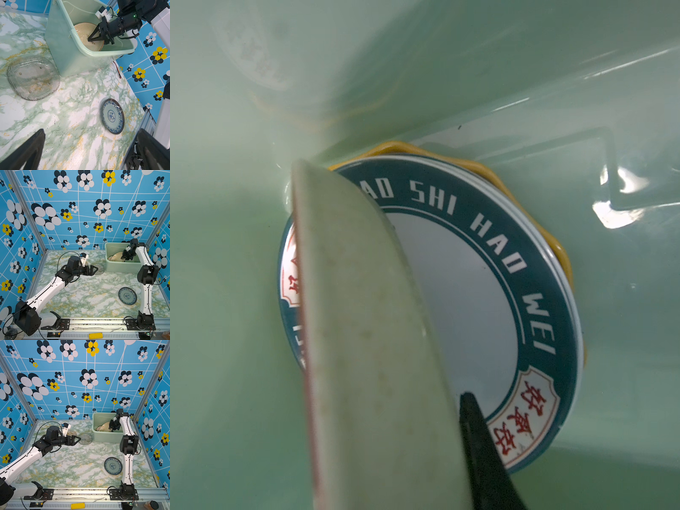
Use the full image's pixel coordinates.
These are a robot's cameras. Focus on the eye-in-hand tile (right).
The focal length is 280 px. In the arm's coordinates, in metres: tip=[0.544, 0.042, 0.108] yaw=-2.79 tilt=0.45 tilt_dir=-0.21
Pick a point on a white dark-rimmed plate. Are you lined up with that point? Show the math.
White dark-rimmed plate: pixel (461, 287)
Spot straight below the gripper: (463, 333)
Error right in the picture ~ -0.001 m
Error up in the picture ~ 0.023 m
Picture right, in the arm's axes = (cos(yaw), sin(yaw)) = (cos(-2.79), sin(-2.79)) = (-0.939, -0.344)
Picture up, in the arm's axes = (-sin(yaw), cos(yaw)) = (0.344, -0.939)
Move = error right * picture right + error up * picture up = -0.001 * (-0.939, -0.344) + 0.023 * (0.344, -0.939) = (0.009, -0.021) m
Goal = tip + move = (0.544, 0.042) + (0.009, -0.021) = (0.553, 0.021) m
Length of the move = sqrt(0.009**2 + (-0.021)**2) = 0.023 m
Lined up (within 0.02 m)? 0.023 >= 0.02, so no
